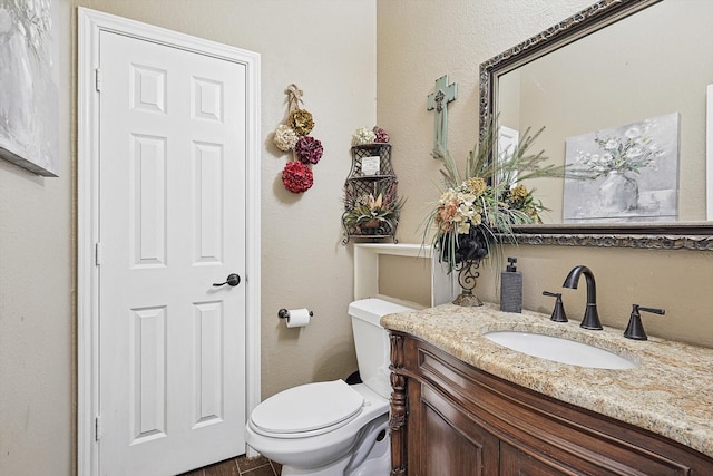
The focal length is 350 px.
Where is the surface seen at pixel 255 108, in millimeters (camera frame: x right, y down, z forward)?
(-542, -694, 1856)

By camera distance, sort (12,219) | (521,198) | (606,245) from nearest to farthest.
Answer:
(12,219), (606,245), (521,198)

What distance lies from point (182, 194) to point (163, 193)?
8 cm

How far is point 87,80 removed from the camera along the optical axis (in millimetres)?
1490

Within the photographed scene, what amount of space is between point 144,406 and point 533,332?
5.62 ft

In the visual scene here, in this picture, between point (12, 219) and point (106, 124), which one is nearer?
point (12, 219)

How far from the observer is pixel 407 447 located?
46.2 inches

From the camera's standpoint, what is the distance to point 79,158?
4.83 feet

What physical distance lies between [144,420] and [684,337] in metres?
2.09

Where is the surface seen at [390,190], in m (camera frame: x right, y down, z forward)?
(0.20, -0.29, 2.07)

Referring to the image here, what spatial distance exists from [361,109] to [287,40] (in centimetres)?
57

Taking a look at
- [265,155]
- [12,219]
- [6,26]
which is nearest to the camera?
[6,26]

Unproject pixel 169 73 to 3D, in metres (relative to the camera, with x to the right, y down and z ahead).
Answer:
(-0.90, -0.80, 1.67)

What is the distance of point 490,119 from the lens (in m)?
1.48

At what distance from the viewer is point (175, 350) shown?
168 cm

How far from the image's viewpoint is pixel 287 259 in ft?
6.46

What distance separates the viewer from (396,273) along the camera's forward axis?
6.81ft

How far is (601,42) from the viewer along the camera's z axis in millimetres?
1129

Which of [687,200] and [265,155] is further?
[265,155]

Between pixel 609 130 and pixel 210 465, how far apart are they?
225 centimetres

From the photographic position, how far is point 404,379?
118cm

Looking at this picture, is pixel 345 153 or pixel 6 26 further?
pixel 345 153

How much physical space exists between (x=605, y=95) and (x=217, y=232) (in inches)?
67.3
